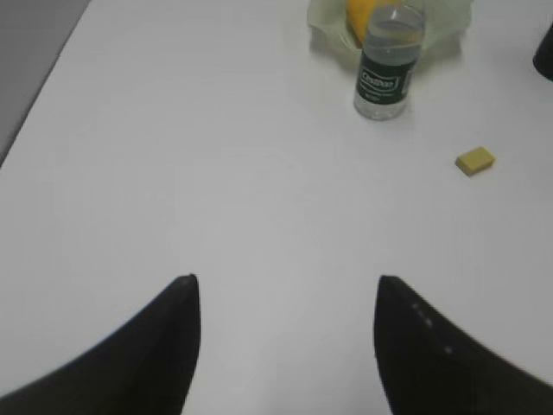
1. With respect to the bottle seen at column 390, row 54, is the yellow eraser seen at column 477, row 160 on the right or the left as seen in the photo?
right
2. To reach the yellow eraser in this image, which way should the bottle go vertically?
down
